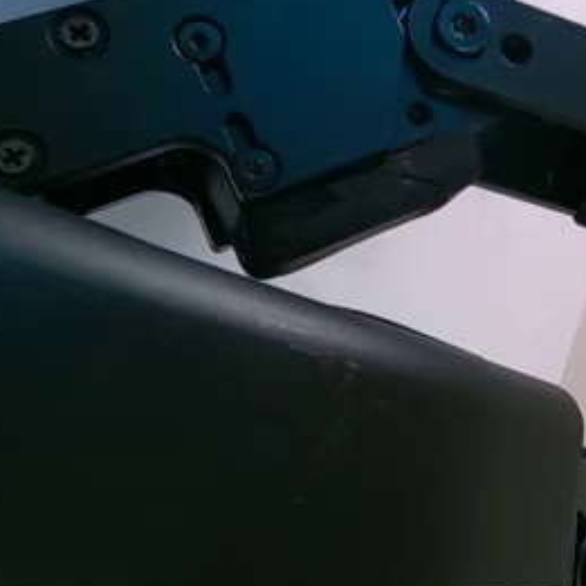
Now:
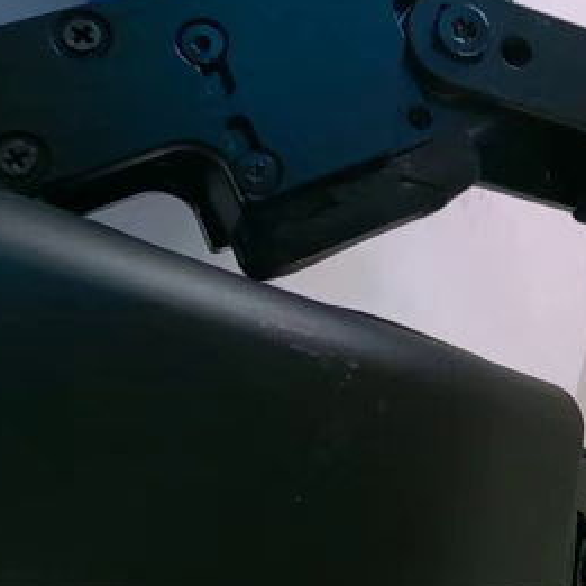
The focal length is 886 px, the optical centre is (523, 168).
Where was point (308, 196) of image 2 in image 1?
on the gripper
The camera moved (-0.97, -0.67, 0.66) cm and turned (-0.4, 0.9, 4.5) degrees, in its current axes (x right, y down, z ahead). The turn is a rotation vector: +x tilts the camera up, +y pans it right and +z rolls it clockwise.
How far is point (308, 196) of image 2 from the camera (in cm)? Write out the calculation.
Match in image 1: it moves with the camera, so can't triangulate
Depth: about 9.0 cm
